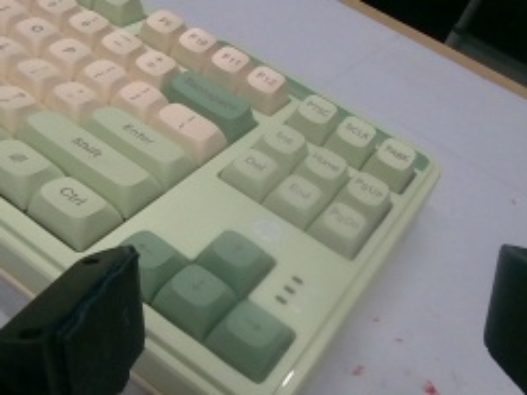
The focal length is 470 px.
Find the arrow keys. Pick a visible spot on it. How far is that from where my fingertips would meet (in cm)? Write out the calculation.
Where the fingertips would meet: pixel (314, 286), depth ≈ 11.2 cm
Arrow keys: pixel (199, 285), depth ≈ 13.2 cm
Forward = object depth − fingertip depth = 13.2 − 11.2 = 2.0 cm
Right of the fingertips ≈ -3.1 cm
Down from the fingertips ≈ 0.1 cm
Total distance = √(forward² + right² + down²) = √(2.0² + (-3.1)² + 0.1²) = 3.7 cm
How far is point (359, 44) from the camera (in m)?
0.365
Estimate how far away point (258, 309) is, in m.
0.134
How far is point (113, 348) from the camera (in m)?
0.081
